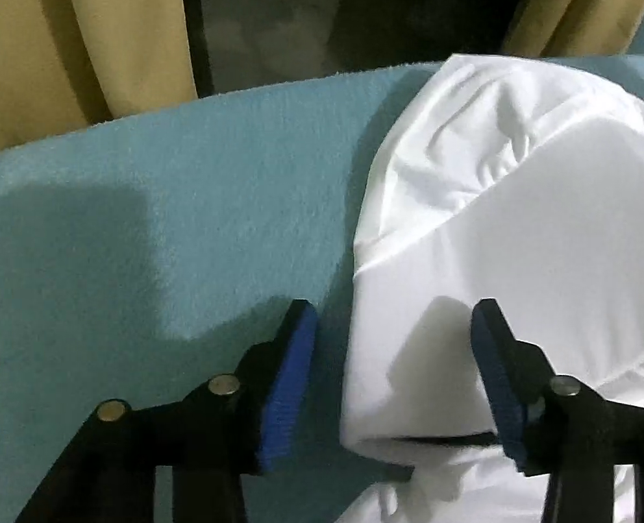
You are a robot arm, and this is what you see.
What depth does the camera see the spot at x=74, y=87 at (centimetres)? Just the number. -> 18.7
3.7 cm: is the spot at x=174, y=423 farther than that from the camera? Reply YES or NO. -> YES
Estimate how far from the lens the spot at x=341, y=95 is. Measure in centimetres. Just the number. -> 13.1
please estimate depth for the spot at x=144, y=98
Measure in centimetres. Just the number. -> 17.3
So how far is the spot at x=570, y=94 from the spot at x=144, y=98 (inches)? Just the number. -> 7.9
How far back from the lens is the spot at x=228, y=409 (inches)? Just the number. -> 3.1
